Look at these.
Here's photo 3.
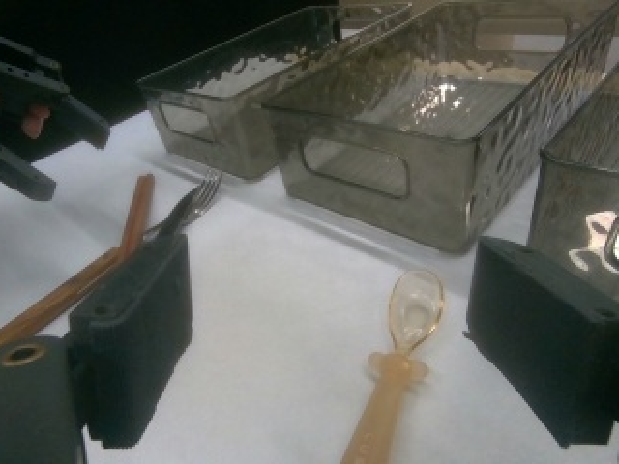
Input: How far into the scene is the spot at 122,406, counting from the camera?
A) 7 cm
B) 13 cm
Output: A
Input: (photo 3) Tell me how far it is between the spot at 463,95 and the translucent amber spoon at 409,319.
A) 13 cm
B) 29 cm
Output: B
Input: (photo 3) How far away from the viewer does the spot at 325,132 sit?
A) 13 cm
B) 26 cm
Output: B
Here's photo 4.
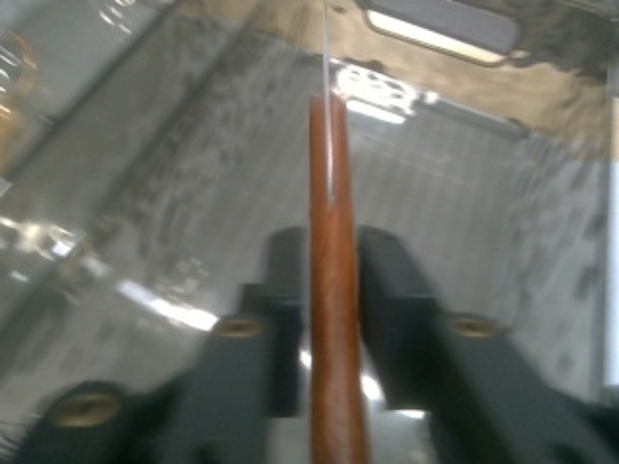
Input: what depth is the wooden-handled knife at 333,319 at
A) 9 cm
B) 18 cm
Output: A
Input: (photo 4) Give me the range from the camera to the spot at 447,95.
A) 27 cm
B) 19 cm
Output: A
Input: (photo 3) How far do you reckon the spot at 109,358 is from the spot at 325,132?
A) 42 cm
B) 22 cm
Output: B
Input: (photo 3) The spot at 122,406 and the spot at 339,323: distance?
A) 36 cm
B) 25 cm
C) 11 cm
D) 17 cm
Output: D
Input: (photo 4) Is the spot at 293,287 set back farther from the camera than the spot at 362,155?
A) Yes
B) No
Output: B
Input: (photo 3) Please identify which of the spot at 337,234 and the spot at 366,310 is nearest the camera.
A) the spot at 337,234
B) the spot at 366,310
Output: B
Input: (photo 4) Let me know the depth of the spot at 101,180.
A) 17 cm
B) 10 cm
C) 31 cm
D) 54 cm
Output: A
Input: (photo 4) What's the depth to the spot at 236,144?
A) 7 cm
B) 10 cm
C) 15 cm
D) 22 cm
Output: D
